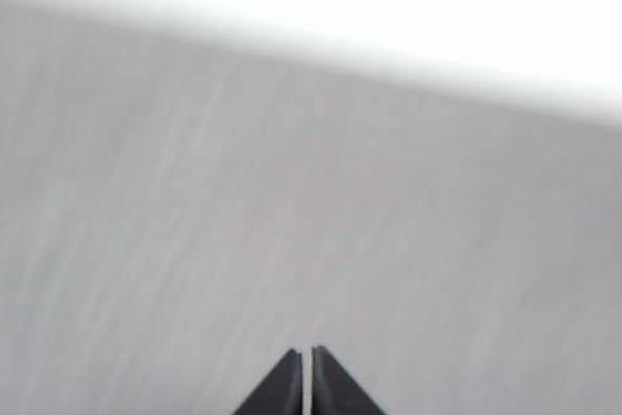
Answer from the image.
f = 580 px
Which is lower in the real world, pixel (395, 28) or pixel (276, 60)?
pixel (276, 60)
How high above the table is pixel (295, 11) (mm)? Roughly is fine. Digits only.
40
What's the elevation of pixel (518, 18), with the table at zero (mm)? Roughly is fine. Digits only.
85
